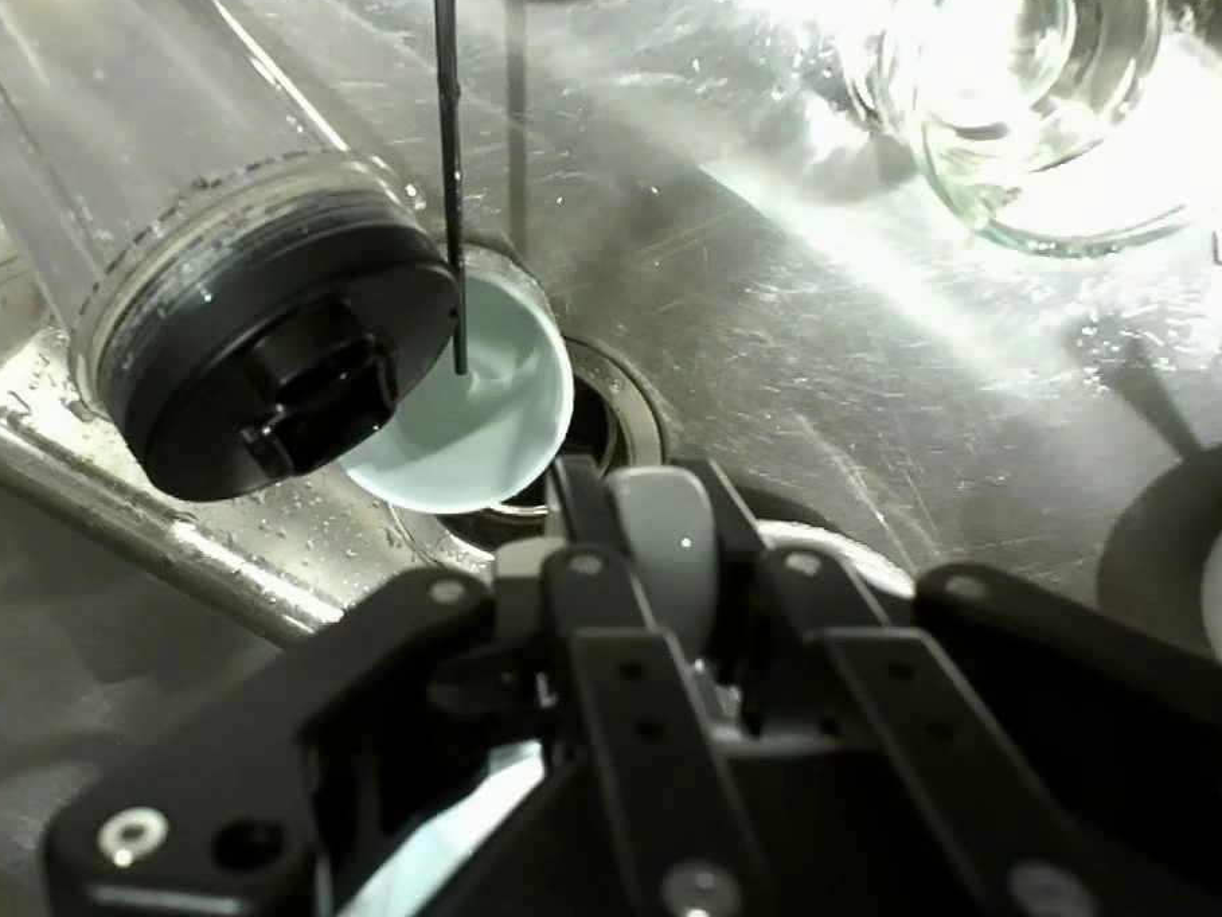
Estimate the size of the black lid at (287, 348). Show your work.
Real size ≈ 9.0 cm
Endpoints: (132, 449), (439, 250)
Apparent size = sqrt((439 - 132)^2 + (449 - 250)^2) = 366 px
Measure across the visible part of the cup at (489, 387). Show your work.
Real size ≈ 8.6 cm
Endpoints: (417, 509), (544, 296)
Apparent size = sqrt((544 - 417)^2 + (509 - 296)^2) = 248 px
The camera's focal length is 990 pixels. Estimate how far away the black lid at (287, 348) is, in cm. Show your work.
Depth = focal length * real size / apparent size = 990 * 9.0 / 366 = 24.3 cm
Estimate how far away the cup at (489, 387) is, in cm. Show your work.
Depth = focal length * real size / apparent size = 990 * 8.6 / 248 = 34.3 cm
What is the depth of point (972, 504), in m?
0.393
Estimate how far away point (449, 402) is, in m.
0.381
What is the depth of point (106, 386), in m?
0.241
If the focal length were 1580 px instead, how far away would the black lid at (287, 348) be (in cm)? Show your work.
Depth = focal length * real size / apparent size = 1580 * 9.0 / 366 = 38.9 cm
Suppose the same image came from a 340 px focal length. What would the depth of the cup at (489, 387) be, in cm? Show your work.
Depth = focal length * real size / apparent size = 340 * 8.6 / 248 = 11.8 cm
